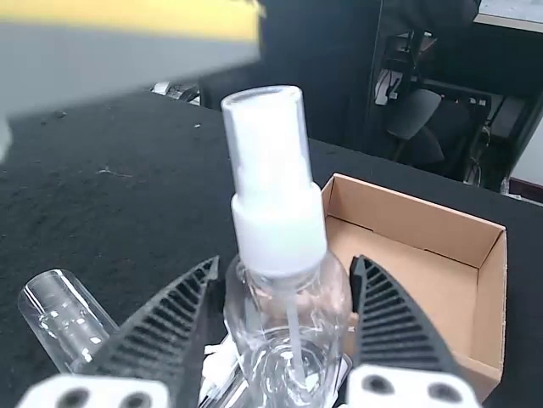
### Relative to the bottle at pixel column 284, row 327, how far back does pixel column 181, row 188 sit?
It's 32.0 cm farther away.

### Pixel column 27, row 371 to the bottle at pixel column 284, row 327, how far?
Estimated: 24.7 cm.

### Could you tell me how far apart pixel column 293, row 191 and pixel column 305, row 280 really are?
Just about 2.9 cm.

